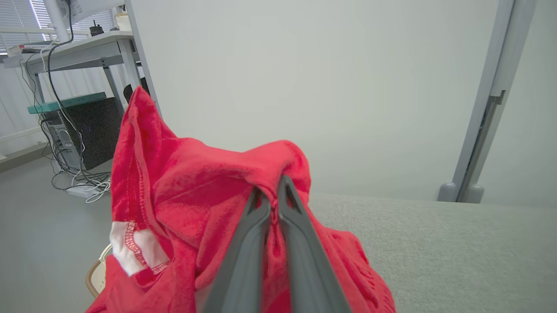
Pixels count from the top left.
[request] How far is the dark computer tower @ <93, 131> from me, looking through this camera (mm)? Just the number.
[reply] 1414
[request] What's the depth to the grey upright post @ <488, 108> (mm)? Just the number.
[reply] 527
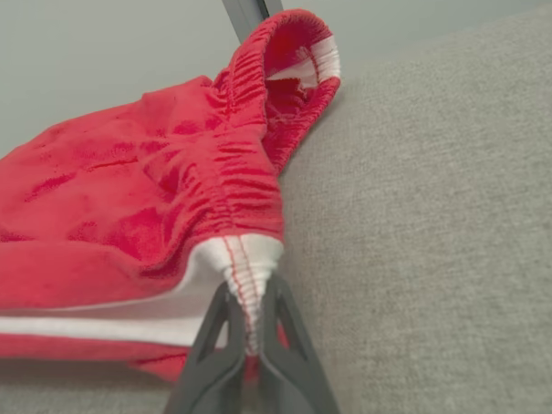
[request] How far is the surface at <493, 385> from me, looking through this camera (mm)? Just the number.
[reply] 100
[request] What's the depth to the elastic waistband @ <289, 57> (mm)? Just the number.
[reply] 227
